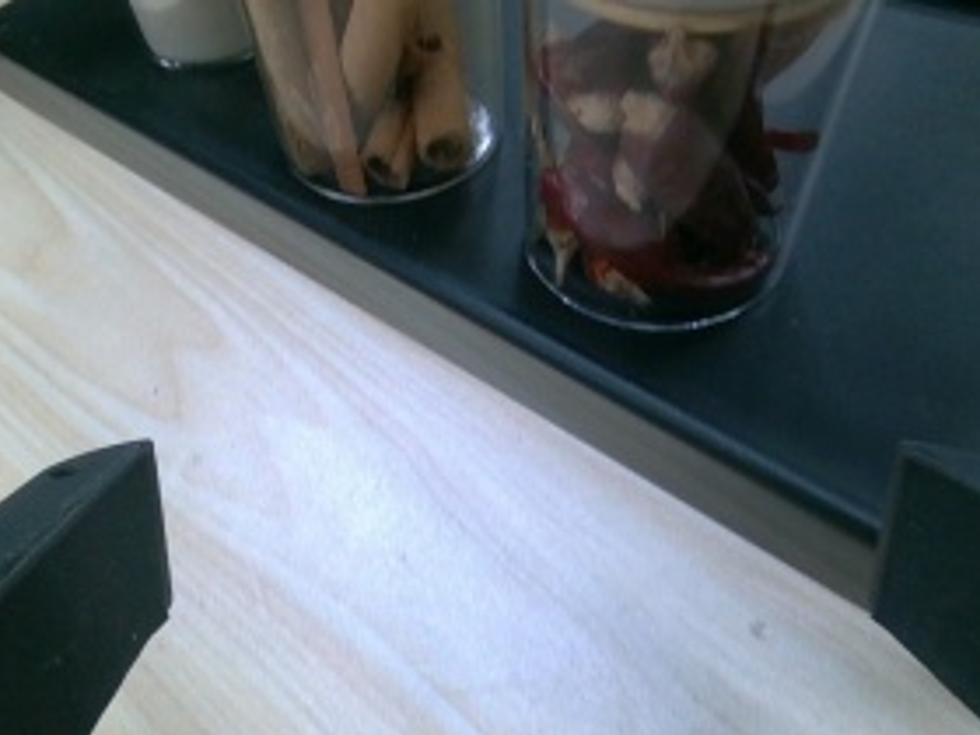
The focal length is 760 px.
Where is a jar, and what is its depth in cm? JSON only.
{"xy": [680, 89], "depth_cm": 12.9}
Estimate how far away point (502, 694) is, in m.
0.14
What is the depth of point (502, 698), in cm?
14.3
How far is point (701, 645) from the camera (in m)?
0.14
